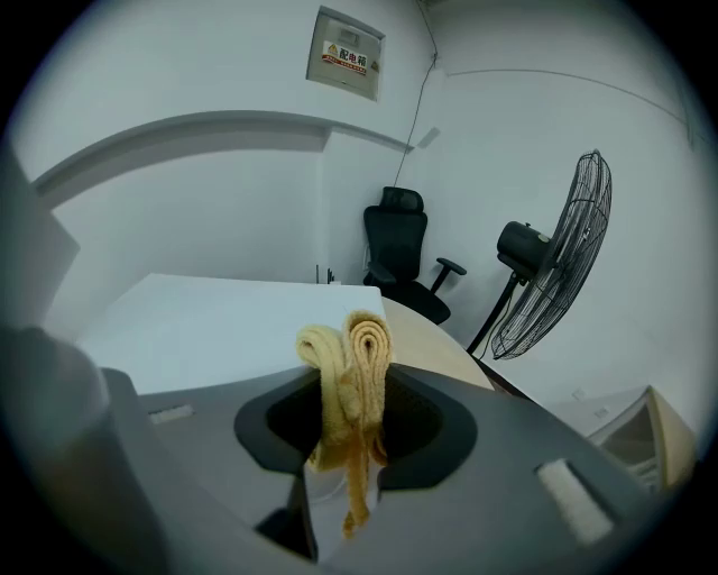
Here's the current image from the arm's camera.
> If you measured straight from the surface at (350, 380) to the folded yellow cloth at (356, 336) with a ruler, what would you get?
Taking depth into account, the surface at (350, 380) and the folded yellow cloth at (356, 336) are 2.4 cm apart.
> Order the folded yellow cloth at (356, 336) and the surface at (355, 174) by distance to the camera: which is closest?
In the comparison between the folded yellow cloth at (356, 336) and the surface at (355, 174), the closer to the camera is the folded yellow cloth at (356, 336).
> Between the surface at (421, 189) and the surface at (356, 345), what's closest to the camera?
Comparing the surface at (421, 189) and the surface at (356, 345), the smaller distance from the camera belongs to the surface at (356, 345).
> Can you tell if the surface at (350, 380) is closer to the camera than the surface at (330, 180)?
yep
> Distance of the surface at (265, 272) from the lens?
From where the picture was taken, the surface at (265, 272) is about 104.2 cm away.
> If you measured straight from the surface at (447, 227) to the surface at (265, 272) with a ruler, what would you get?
The Euclidean distance from the surface at (447, 227) to the surface at (265, 272) measures 130.8 cm.
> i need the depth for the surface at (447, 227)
The estimated depth of the surface at (447, 227) from the camera is 112.7 cm.
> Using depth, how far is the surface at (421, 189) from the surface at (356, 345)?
From the surface at (421, 189) to the surface at (356, 345) it is 142.9 cm.
